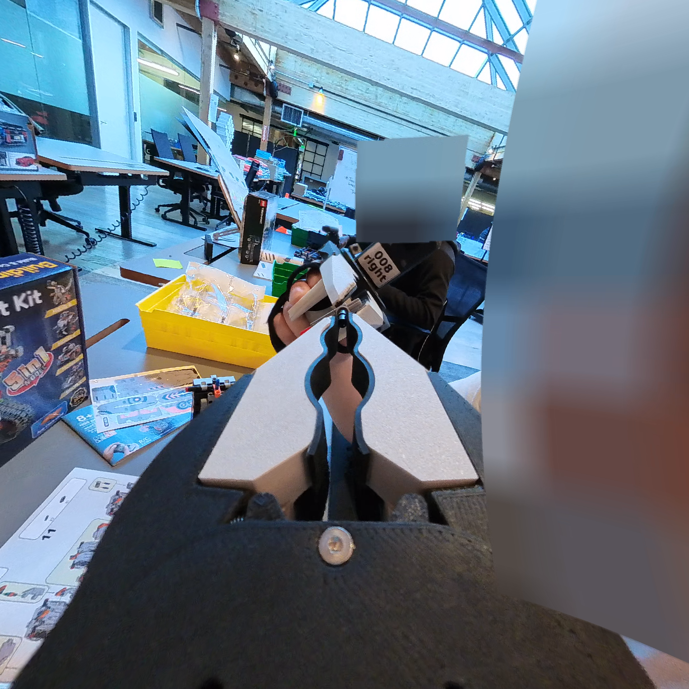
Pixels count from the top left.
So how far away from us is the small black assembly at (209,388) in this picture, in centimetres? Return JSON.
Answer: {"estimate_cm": 41.2}
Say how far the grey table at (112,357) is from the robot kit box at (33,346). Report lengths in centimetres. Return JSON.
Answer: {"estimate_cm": 23.5}
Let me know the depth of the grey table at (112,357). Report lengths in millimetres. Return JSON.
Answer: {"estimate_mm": 563}
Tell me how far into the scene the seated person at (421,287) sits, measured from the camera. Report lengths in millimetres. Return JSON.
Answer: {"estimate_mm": 1176}
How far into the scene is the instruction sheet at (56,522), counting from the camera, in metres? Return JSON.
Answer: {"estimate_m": 0.322}
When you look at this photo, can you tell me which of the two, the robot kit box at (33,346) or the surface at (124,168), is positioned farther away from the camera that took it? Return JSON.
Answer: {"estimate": "surface at (124,168)"}
